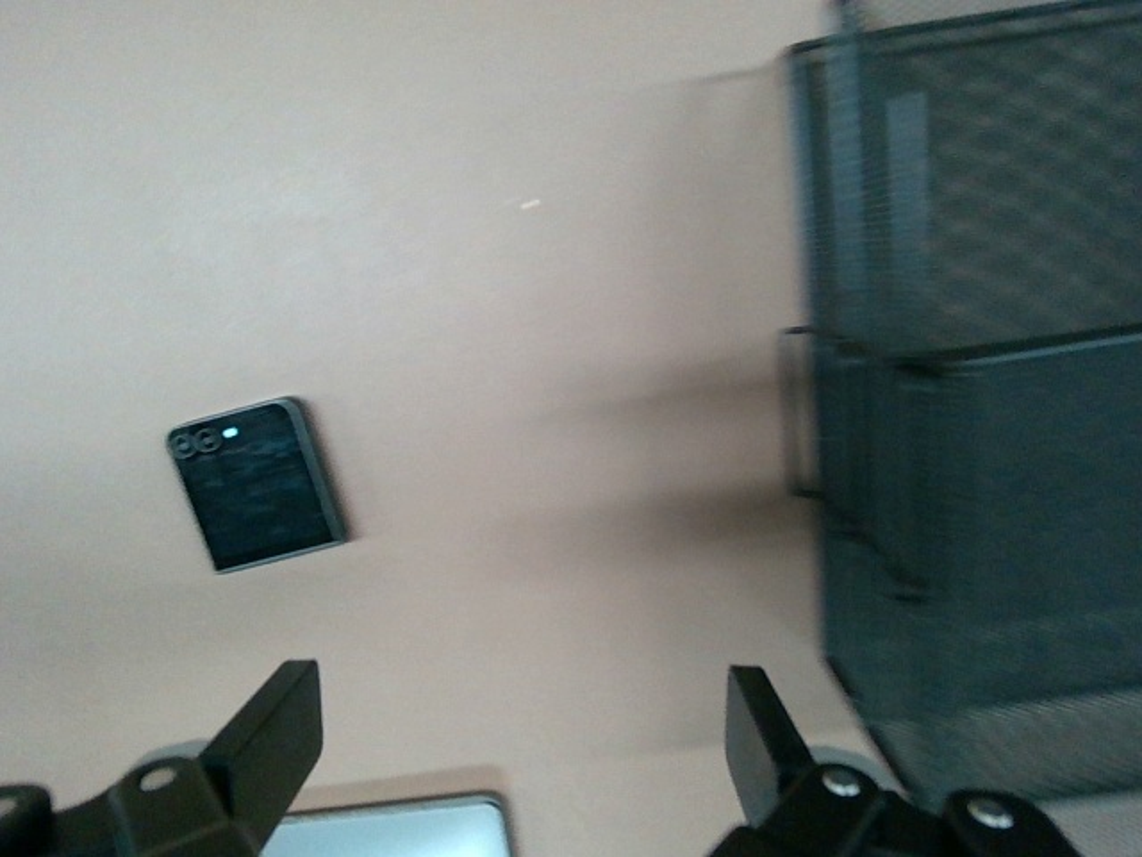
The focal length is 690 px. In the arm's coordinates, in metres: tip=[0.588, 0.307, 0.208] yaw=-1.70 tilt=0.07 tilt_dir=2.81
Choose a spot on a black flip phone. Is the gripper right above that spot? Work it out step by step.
Black flip phone: at (247, 463)
Where the gripper would land: (556, 470)
Offset right in the image ≈ -0.166 m
Offset up in the image ≈ 0.009 m
Image right, in the arm's axes = (cos(yaw), sin(yaw)) = (cos(-1.70), sin(-1.70)) = (-0.129, -0.992)
Image up, in the arm's axes = (-sin(yaw), cos(yaw)) = (0.992, -0.129)
Move = offset right × image right + offset up × image up = -0.166 × (-0.129, -0.992) + 0.009 × (0.992, -0.129) = (0.030, 0.164) m
Target = tip + move = (0.588, 0.307) + (0.030, 0.164) = (0.618, 0.471) m
Distance to move = √(0.030² + 0.164²) = 0.167 m
Lined up (within 0.02 m)? 0.167 ≥ 0.02, so no
